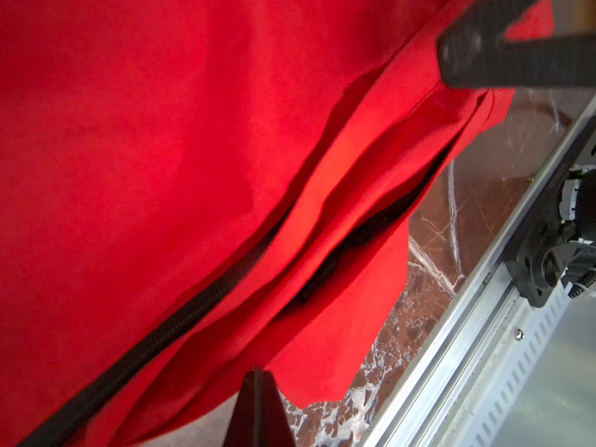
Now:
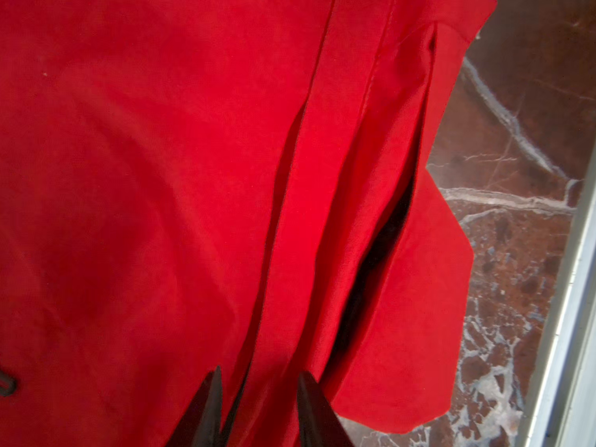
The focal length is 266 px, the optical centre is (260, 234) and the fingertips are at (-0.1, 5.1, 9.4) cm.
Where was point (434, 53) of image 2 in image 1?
[478, 107]
